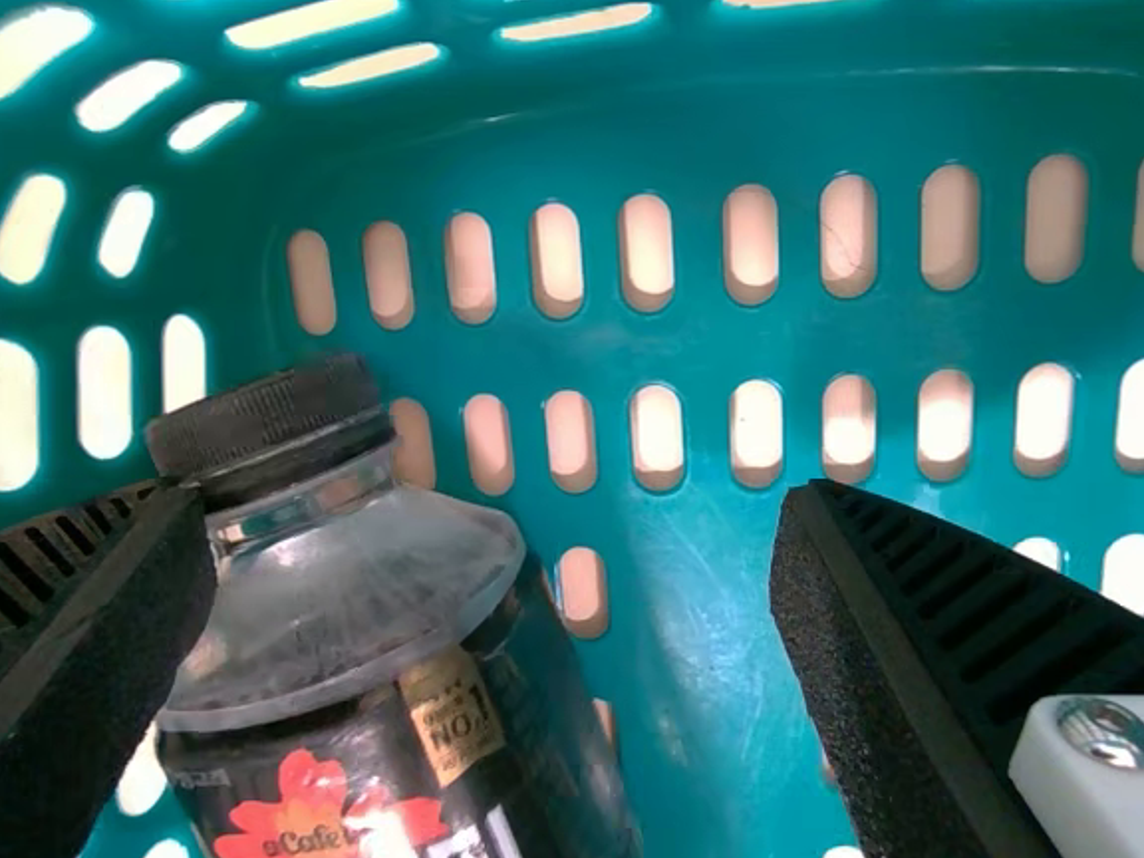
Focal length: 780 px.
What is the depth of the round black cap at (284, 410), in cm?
12.8
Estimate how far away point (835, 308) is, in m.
0.15
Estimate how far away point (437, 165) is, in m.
0.15
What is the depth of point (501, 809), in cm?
11.8
